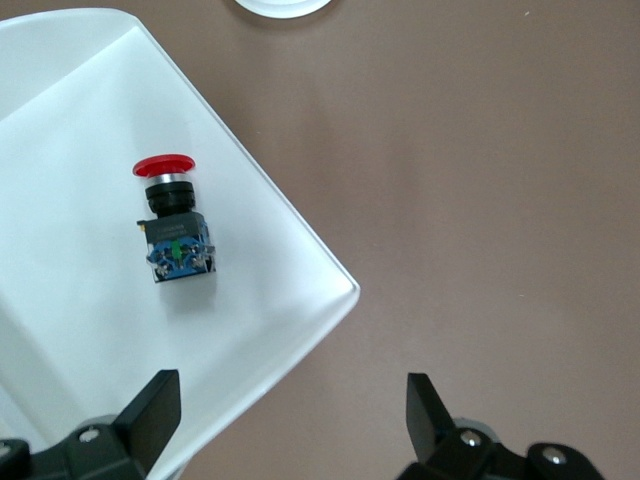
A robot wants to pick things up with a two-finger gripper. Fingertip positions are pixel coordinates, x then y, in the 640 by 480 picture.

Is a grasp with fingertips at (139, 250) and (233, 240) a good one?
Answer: Yes

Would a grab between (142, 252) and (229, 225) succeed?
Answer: Yes

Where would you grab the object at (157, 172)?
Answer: [[138, 231], [221, 209]]

